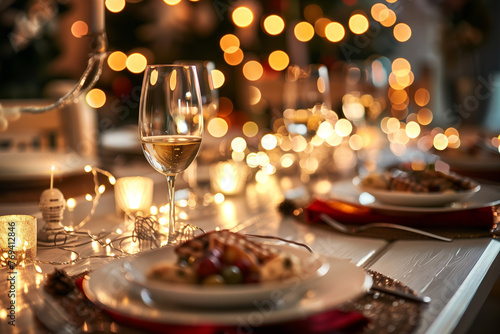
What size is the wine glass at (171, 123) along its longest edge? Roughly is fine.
approximately 9 inches

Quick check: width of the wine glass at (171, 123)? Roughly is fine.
approximately 3 inches

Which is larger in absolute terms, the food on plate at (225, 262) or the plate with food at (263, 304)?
the plate with food

